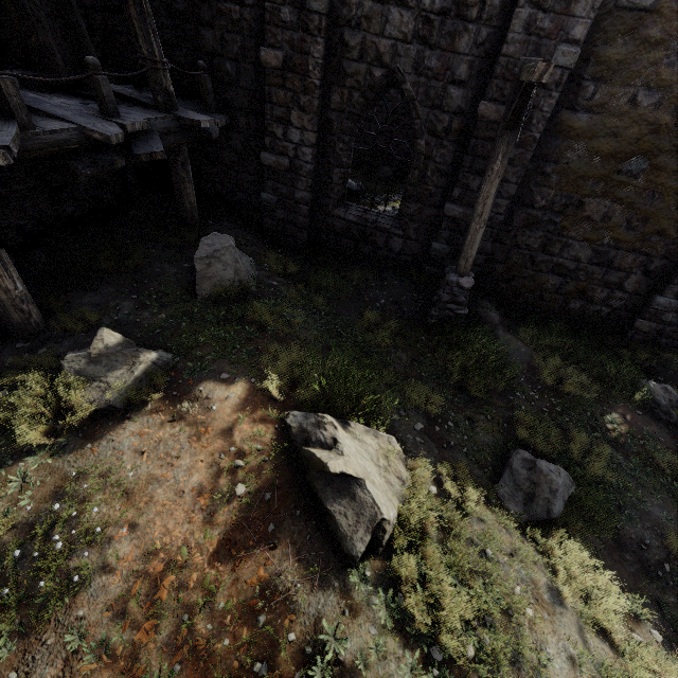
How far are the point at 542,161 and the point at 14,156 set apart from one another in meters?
9.00

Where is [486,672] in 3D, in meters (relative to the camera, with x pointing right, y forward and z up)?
(1.34, 3.08, -3.03)

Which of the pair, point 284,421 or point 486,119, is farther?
point 486,119

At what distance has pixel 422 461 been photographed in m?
4.44

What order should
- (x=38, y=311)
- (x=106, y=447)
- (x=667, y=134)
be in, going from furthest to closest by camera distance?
1. (x=667, y=134)
2. (x=38, y=311)
3. (x=106, y=447)

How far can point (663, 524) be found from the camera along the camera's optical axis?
5215mm

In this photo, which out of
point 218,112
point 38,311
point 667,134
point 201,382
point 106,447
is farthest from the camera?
point 218,112

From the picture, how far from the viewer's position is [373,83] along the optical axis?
7.24 m

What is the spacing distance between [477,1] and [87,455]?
9.53 meters

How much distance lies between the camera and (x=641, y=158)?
683 cm

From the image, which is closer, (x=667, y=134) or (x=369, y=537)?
(x=369, y=537)

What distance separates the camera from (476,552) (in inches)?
153

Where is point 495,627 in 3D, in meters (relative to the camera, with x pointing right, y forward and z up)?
(1.54, 3.34, -2.85)

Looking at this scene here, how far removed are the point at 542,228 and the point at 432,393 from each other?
16.5ft

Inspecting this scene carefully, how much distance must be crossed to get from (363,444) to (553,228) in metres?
7.19

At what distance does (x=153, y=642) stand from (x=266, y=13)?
995cm

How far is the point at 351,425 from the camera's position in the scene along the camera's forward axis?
4.39m

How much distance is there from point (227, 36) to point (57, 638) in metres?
10.4

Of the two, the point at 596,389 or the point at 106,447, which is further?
the point at 596,389

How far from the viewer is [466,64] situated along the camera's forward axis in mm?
6695

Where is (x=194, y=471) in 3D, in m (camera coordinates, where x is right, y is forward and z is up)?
(-1.68, 3.95, -1.55)

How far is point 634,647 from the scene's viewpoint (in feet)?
12.3

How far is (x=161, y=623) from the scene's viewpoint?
301cm
